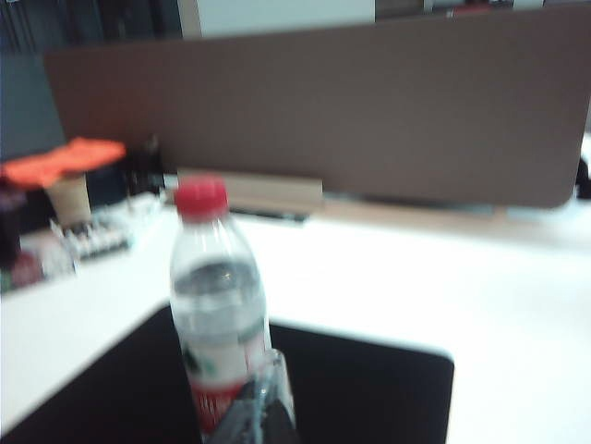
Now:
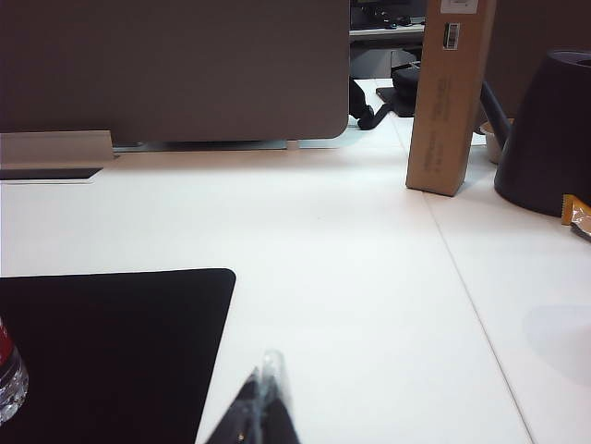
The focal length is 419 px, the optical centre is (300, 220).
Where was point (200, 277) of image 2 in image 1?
[417, 358]
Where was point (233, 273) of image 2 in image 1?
[452, 363]
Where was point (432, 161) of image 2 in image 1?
out of view
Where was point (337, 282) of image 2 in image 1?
[572, 404]
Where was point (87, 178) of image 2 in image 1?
[299, 223]
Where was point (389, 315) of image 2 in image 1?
out of view
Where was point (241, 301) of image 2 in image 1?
[463, 399]
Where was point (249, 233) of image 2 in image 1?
[462, 316]
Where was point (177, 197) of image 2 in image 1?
[382, 257]
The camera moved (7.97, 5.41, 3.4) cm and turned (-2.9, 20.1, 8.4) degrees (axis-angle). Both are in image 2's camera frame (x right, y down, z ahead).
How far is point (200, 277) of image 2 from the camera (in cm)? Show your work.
In image 1: (417, 358)
Lens distortion: small
Corrected for the turn = (417, 358) rotated by (2.9, -20.1, -8.4) degrees = (283, 323)
Disparity in x = 283 - 200 = 83 px
Pixels from centre = 283 - 300 = -17 px
Depth = (focal length * move right - pixels from centre * move ahead) / disparity = (419 * 7.97 - (-17) * 3.4) / 83 = (3339.43 - (-57.8)) / 83 = 3397.23 / 83 = 40.9 cm
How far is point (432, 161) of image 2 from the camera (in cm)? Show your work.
In image 1: out of view, so can't triangulate
Depth by eye ~ 55.6 cm
